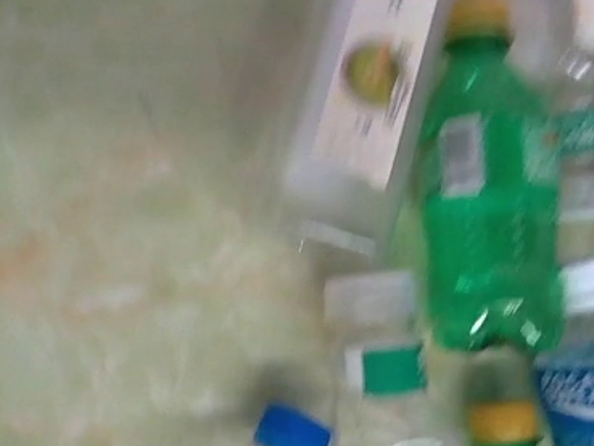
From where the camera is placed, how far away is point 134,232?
0.281m

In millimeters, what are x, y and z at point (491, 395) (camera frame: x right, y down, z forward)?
(96, 85, 306)

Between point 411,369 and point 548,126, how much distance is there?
0.119 m

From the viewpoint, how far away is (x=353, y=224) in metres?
0.244

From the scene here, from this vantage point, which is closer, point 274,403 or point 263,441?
point 263,441

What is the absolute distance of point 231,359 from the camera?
0.282m

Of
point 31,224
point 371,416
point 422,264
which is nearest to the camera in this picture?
point 371,416

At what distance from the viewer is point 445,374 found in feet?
0.993

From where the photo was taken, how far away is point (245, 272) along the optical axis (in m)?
0.289

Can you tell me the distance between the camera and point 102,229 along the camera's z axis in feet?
0.911

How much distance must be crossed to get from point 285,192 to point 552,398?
152 mm

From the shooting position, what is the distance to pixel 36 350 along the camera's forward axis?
0.868 ft

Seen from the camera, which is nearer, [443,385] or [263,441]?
[263,441]

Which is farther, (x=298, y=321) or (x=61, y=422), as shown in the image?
(x=298, y=321)

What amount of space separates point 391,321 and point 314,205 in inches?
2.20

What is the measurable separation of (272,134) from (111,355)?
0.406ft

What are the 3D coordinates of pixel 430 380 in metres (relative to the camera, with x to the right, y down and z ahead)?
(0.064, 0.076, 0.301)

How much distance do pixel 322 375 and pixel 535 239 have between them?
0.112m

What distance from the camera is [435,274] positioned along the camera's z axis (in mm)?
275

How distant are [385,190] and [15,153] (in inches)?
6.27

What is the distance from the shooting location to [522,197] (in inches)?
10.15

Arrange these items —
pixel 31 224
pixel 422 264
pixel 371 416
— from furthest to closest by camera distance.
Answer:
1. pixel 422 264
2. pixel 31 224
3. pixel 371 416

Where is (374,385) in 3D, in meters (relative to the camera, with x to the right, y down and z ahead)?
(0.031, 0.064, 0.247)
